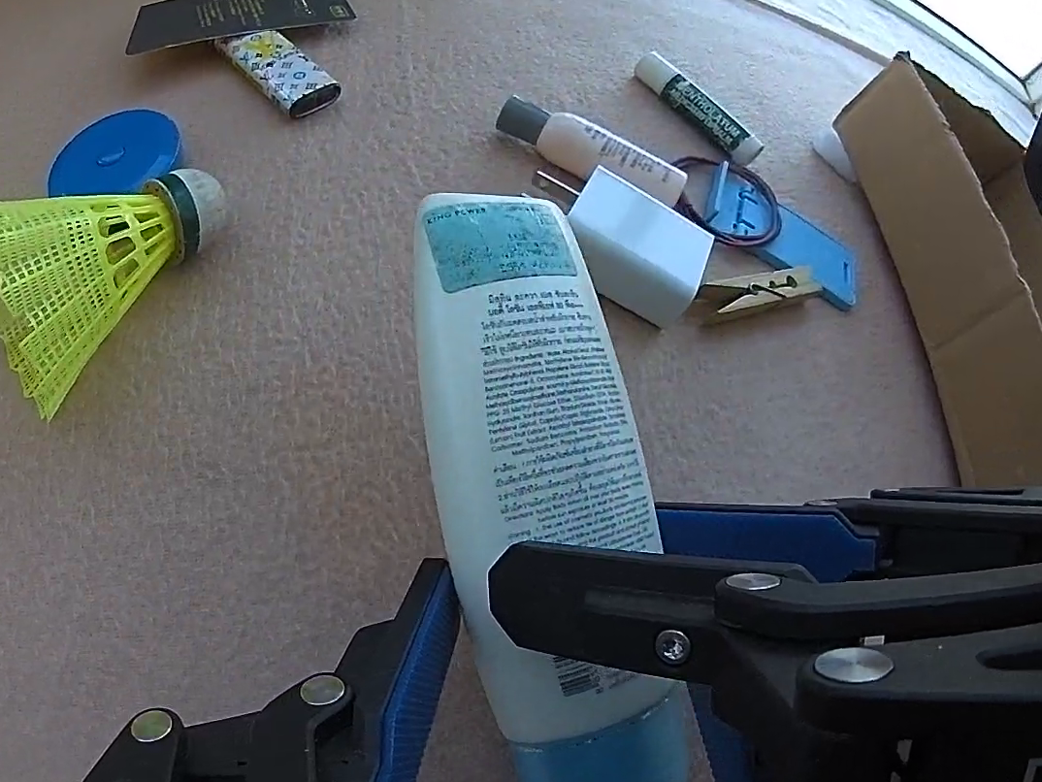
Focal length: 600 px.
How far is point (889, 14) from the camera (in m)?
0.50
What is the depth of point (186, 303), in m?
0.15
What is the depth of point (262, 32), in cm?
18.0
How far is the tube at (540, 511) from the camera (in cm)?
11.3
